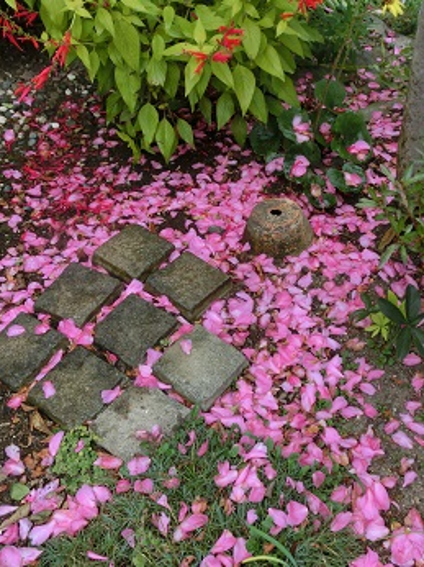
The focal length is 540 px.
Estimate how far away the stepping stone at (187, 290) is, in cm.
152.3
